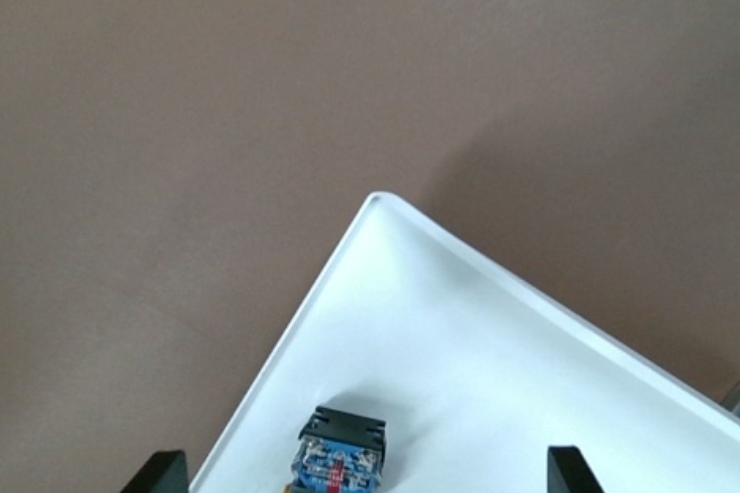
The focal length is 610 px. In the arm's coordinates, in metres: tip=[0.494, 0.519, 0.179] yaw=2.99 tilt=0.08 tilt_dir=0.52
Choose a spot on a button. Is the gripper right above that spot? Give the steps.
Button: at (333, 479)
Going straight down, the gripper lands at: (395, 333)
Error right in the picture ≈ -0.023 m
Error up in the picture ≈ -0.052 m
Picture right, in the arm's axes = (cos(yaw), sin(yaw)) = (cos(2.99), sin(2.99)) = (-0.989, 0.151)
Picture up, in the arm's axes = (-sin(yaw), cos(yaw)) = (-0.151, -0.989)
Move = error right × picture right + error up × picture up = -0.023 × (-0.989, 0.151) + (-0.052) × (-0.151, -0.989) = (0.031, 0.048) m
New position = tip + move = (0.494, 0.519) + (0.031, 0.048) = (0.525, 0.567) m
Distance to move = √(0.031² + 0.048²) = 0.057 m
Lined up (within 0.02 m)? 0.057 ≥ 0.02, so no
